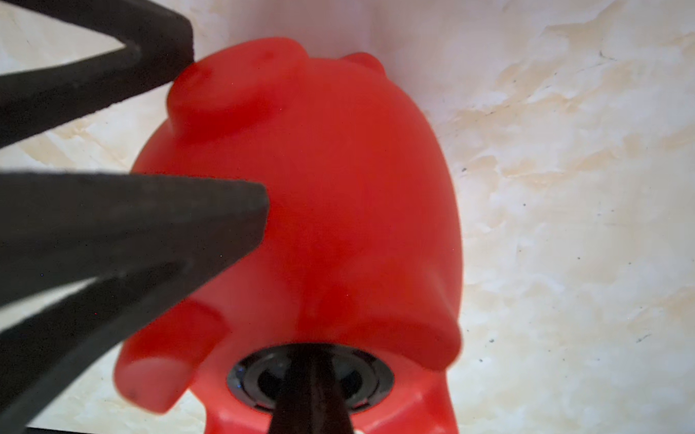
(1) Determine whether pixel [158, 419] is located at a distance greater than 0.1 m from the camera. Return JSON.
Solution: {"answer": true}
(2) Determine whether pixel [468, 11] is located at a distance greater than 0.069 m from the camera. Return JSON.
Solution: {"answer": true}
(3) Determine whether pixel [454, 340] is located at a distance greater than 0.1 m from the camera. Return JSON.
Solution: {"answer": false}
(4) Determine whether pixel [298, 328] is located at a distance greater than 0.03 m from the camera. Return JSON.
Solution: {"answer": true}
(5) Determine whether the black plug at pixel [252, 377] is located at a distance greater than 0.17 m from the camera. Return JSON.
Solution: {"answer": false}
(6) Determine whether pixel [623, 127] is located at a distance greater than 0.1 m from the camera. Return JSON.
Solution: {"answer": true}
